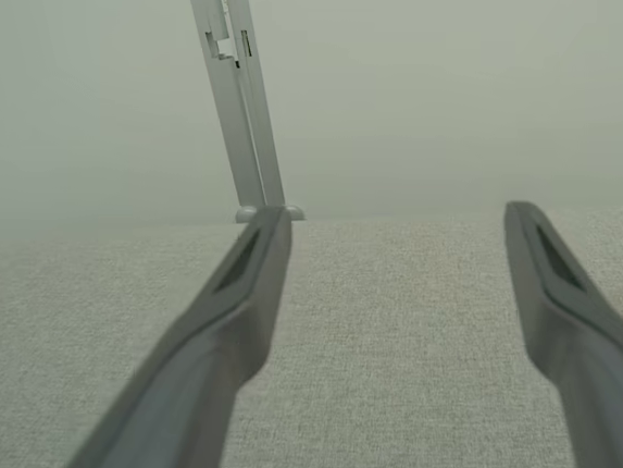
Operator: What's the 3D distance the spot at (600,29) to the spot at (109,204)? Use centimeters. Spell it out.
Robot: seventy-seven centimetres
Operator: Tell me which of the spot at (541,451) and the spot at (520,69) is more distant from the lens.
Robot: the spot at (520,69)
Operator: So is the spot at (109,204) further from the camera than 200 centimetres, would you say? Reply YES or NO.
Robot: NO
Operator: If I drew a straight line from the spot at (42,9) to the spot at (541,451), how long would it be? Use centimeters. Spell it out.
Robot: eighty-two centimetres
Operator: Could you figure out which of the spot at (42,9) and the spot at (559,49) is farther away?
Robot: the spot at (42,9)
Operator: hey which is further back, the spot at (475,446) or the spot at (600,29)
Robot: the spot at (600,29)
